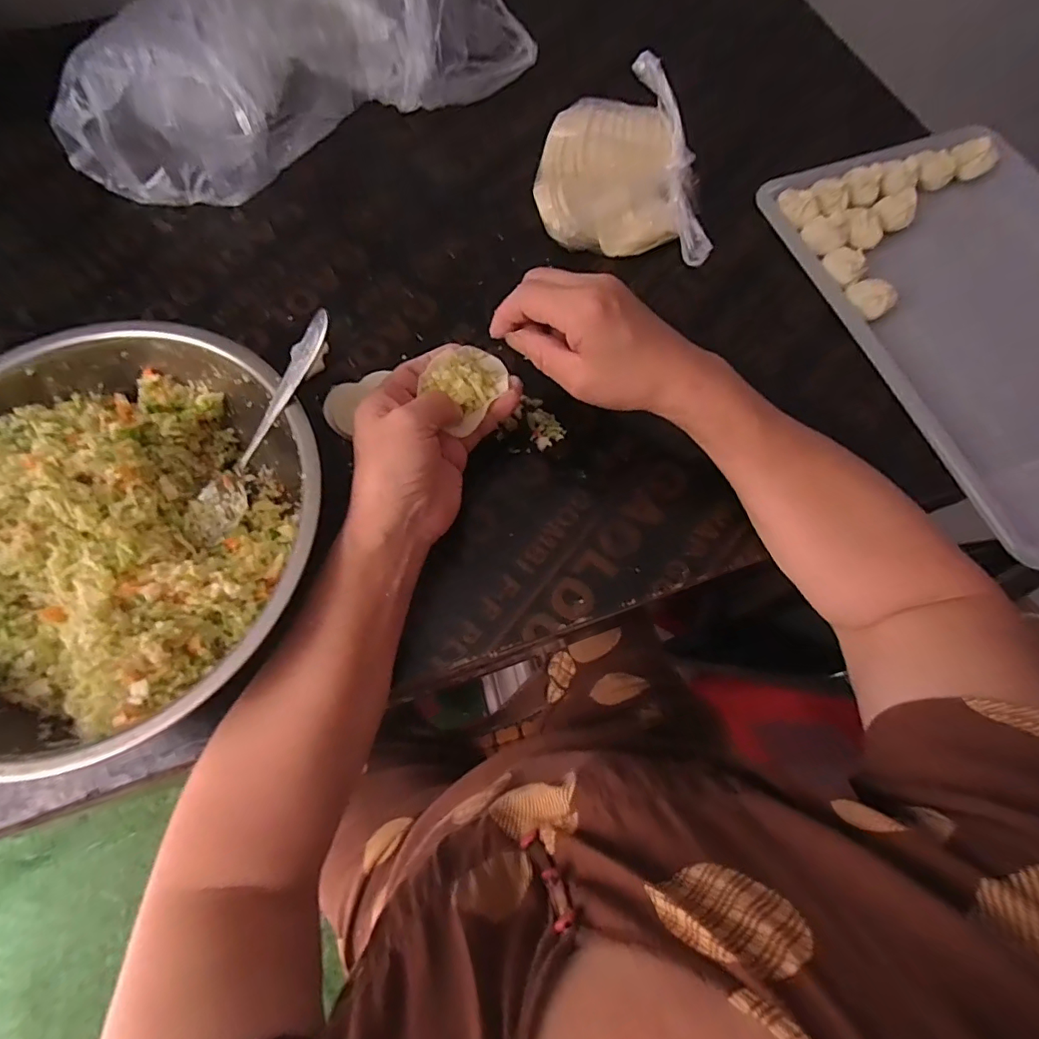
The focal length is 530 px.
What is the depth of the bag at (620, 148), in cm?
43.6
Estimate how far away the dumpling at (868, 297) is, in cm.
41.1
